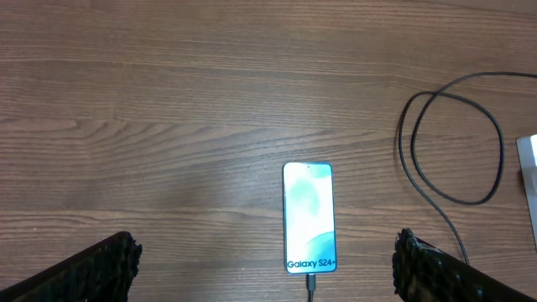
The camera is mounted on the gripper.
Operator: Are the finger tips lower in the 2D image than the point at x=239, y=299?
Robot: nope
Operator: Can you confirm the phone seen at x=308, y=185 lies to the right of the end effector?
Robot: yep
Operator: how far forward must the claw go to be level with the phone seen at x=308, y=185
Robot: around 27.1 cm
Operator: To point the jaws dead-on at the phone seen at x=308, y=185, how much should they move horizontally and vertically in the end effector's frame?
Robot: right: 5.8 cm / down: 15.2 cm
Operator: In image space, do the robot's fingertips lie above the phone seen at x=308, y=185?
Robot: nope
